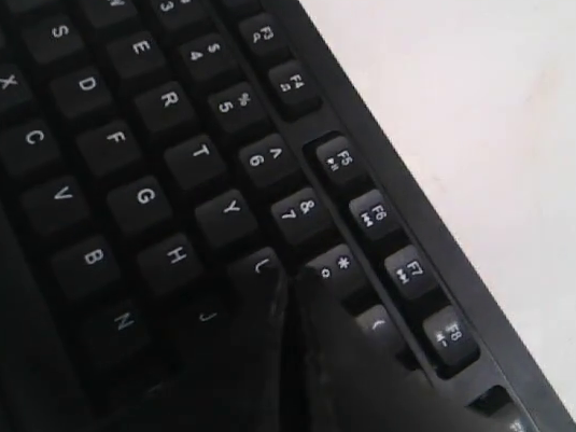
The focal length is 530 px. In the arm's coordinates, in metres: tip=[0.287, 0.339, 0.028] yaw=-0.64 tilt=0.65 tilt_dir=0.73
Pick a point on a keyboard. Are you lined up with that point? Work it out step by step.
Keyboard: at (111, 133)
Going straight down, the gripper lands at: (272, 334)
Error right in the image ≈ -0.047 m
Error up in the image ≈ 0.055 m
Image right, in the arm's axes = (cos(yaw), sin(yaw)) = (cos(-0.64), sin(-0.64)) = (0.802, -0.597)
Image up, in the arm's axes = (-sin(yaw), cos(yaw)) = (0.597, 0.802)
Move = error right × image right + error up × image up = -0.047 × (0.802, -0.597) + 0.055 × (0.597, 0.802) = (-0.005, 0.072) m
New position = tip + move = (0.287, 0.339) + (-0.005, 0.072) = (0.282, 0.411) m
Distance to move = √((-0.005)² + 0.072²) = 0.072 m
Lined up (within 0.02 m)? 0.072 ≥ 0.02, so no
